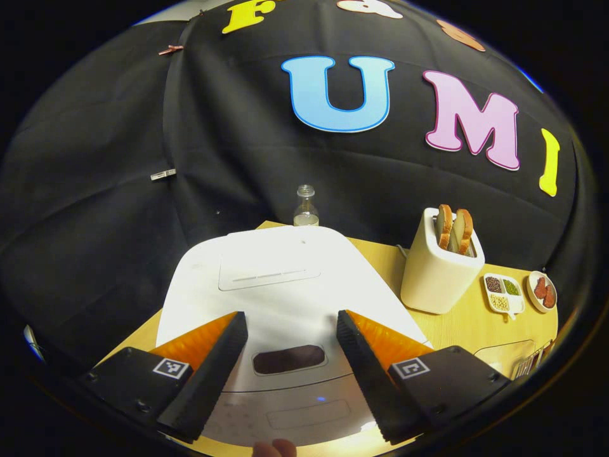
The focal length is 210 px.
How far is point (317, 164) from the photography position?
569 mm

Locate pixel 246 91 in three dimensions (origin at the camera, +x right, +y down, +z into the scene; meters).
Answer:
(-0.173, -0.501, 0.487)

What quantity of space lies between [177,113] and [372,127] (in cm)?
70.7

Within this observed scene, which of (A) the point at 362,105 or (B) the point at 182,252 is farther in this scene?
(B) the point at 182,252

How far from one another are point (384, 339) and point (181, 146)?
872 millimetres

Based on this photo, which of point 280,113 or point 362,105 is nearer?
point 362,105

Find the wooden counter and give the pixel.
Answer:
(453, 321)

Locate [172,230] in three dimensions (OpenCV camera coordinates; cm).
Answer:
(-55.5, 0.5, 72.9)

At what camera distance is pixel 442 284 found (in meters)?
0.286

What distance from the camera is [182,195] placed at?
28.40 inches

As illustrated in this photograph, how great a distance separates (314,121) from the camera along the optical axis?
0.502 meters

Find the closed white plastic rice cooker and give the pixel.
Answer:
(279, 285)

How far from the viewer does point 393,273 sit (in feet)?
1.579

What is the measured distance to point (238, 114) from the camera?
53.9cm

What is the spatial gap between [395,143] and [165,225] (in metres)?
0.884

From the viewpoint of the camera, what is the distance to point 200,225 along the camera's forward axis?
791 millimetres

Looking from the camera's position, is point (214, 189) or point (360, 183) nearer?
point (360, 183)

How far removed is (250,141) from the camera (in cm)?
58.2

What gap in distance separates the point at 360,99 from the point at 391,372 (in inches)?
23.92
